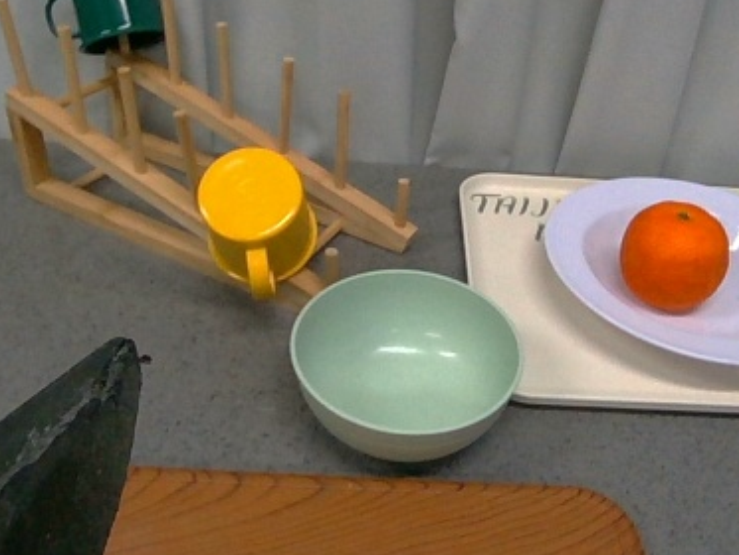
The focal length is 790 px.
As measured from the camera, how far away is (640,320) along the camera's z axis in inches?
21.86

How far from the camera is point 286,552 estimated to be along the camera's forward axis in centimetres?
40.5

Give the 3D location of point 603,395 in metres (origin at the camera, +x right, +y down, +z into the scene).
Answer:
(0.150, 0.075, 0.510)

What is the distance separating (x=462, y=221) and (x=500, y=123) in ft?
0.412

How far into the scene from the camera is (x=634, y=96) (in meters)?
0.686

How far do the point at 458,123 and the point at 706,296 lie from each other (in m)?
0.275

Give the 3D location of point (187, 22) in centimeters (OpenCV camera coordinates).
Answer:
(-15.9, -22.2, 67.7)

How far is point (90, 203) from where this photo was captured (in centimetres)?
64.7

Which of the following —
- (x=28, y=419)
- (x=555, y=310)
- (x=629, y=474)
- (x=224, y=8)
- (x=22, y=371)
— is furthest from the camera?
(x=224, y=8)

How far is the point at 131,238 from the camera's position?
628 mm

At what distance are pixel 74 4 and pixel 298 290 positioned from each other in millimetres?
322

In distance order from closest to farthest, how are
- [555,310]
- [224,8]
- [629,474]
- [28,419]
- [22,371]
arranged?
[28,419] → [629,474] → [22,371] → [555,310] → [224,8]

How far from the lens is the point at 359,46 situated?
0.674m

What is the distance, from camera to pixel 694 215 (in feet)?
1.815

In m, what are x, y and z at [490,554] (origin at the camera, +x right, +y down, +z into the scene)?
(0.061, 0.140, 0.410)

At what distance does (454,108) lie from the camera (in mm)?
711

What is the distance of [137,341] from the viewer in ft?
1.768

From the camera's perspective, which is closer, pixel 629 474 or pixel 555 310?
pixel 629 474

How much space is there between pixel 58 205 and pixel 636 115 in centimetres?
50.8

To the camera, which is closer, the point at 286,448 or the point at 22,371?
the point at 286,448

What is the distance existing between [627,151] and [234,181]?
0.399 meters

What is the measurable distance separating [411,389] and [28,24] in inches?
18.74
